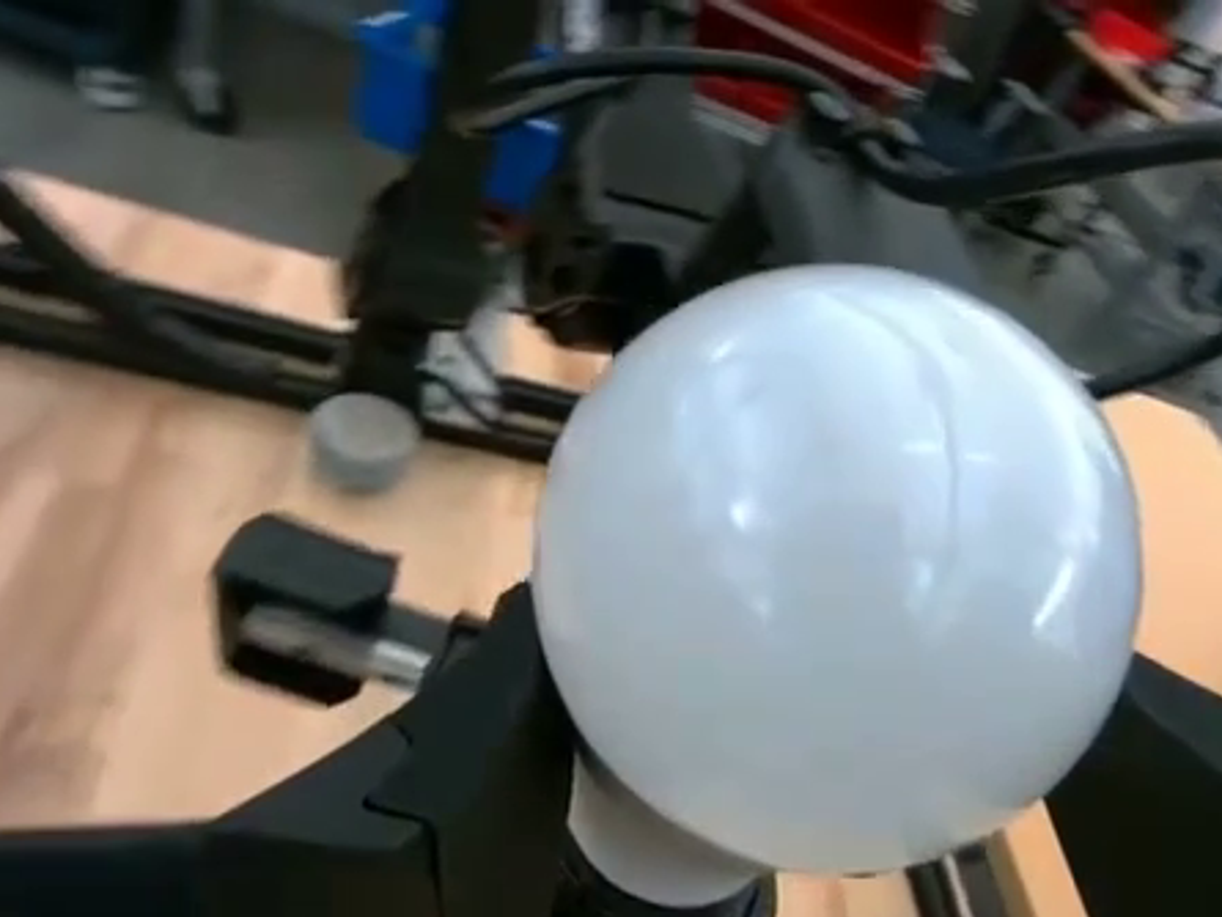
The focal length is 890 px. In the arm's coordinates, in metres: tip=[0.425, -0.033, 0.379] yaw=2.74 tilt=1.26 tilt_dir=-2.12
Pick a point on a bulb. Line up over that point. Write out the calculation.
Bulb: pixel (836, 550)
Where the gripper would land: (812, 649)
Error right in the picture ≈ -0.015 m (as if seen from straight overhead; perspective puts the point's pixel right of the landing spot)
Error up in the picture ≈ -0.017 m (as if seen from straight overhead; perspective puts the point's pixel above the landing spot)
Picture right, in the arm's axes = (cos(yaw), sin(yaw)) = (cos(2.74), sin(2.74)) = (-0.920, 0.391)
Picture up, in the arm's axes = (-sin(yaw), cos(yaw)) = (-0.391, -0.920)
Move = error right · picture right + error up · picture up = -0.015 · (-0.920, 0.391) + (-0.017) · (-0.391, -0.920) = (0.020, 0.010) m
Target = tip + move = (0.425, -0.033) + (0.020, 0.010) = (0.445, -0.023) m
Distance to move = √(0.020² + 0.010²) = 0.022 m
Lined up before the move (within 0.02 m)? 0.022 ≥ 0.02, so no
